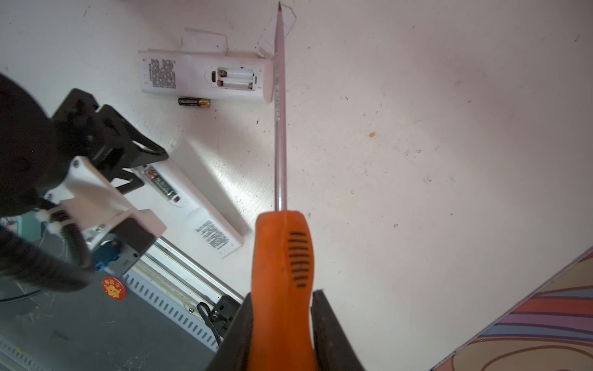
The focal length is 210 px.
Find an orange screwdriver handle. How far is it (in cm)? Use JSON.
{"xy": [281, 349], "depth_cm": 6.1}
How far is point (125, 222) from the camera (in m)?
0.18
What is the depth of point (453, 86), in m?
0.25
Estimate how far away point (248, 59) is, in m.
0.26
